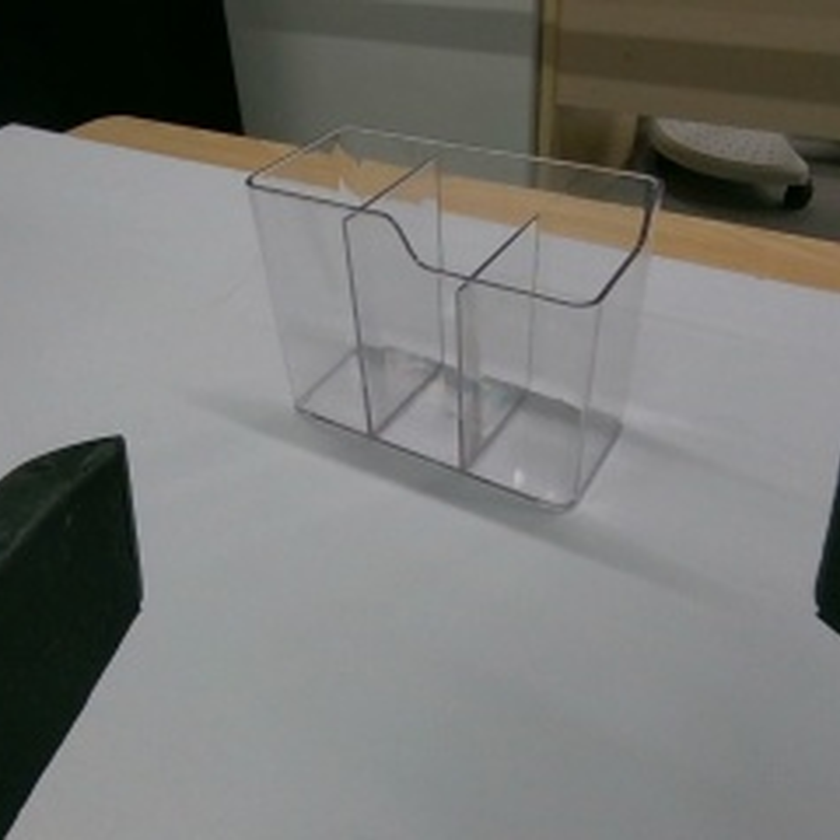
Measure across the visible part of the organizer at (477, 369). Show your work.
Physical span ≈ 11.1 cm
Opposite edges: (411, 450), (461, 150)
Span in the image = √((461 − 411)² + (450 − 150)²) = 304 px
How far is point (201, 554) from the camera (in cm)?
26.3
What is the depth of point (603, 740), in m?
0.20
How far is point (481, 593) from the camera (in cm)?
24.3
